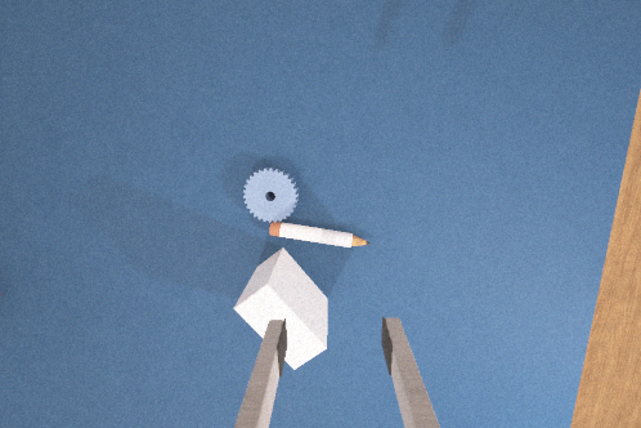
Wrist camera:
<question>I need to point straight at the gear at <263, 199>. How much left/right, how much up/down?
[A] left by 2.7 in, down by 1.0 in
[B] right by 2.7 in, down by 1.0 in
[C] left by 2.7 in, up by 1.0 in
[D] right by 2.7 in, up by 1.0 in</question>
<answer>[C] left by 2.7 in, up by 1.0 in</answer>
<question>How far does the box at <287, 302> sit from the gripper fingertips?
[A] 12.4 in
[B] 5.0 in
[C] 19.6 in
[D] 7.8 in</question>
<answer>[B] 5.0 in</answer>
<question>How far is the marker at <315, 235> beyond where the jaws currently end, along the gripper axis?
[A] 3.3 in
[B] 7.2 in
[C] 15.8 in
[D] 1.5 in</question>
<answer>[B] 7.2 in</answer>
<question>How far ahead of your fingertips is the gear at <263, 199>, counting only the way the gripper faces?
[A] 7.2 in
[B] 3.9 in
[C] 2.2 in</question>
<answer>[A] 7.2 in</answer>
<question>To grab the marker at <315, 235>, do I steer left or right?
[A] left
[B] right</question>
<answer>[A] left</answer>
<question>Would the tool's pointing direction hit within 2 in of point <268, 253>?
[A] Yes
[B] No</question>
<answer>[B] No</answer>
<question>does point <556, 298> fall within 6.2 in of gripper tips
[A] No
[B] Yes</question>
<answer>[A] No</answer>
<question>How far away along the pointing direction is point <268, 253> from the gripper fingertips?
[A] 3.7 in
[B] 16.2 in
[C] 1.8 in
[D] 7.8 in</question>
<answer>[D] 7.8 in</answer>
